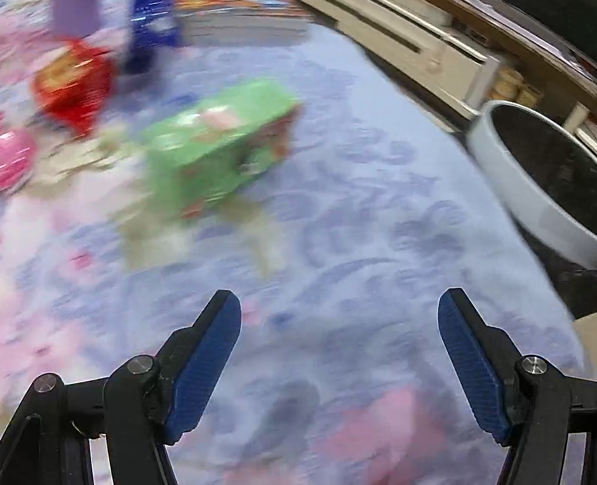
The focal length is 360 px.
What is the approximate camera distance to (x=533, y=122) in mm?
315

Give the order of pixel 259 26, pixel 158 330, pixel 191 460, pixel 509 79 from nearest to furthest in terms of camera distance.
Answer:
1. pixel 191 460
2. pixel 158 330
3. pixel 259 26
4. pixel 509 79

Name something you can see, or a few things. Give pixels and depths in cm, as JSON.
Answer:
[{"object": "floral tablecloth", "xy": [365, 192], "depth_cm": 21.7}, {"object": "red snack packet", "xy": [75, 88], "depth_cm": 18.6}, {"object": "blue packet", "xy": [151, 24], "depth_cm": 21.6}, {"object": "bin", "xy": [545, 204], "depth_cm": 20.2}, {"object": "green carton", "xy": [220, 146], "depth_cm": 15.8}]

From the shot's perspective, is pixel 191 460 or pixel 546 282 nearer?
pixel 191 460

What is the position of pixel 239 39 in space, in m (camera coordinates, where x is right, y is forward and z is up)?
(-0.063, 0.311, 0.198)

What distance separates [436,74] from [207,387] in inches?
53.95

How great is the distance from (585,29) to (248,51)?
1.242m

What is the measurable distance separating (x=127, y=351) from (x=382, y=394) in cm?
11.4

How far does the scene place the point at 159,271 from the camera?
6.42 inches

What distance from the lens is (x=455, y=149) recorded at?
255 mm

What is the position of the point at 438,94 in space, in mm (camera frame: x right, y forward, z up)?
(526, 1195, 556)

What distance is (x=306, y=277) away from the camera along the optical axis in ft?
0.588

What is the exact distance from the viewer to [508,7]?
94.5 centimetres

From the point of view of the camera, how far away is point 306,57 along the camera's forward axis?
318 mm

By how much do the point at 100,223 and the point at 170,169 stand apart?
2.30 inches

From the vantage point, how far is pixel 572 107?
0.897 meters

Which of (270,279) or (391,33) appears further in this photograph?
(391,33)

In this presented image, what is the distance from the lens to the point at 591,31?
0.747 m
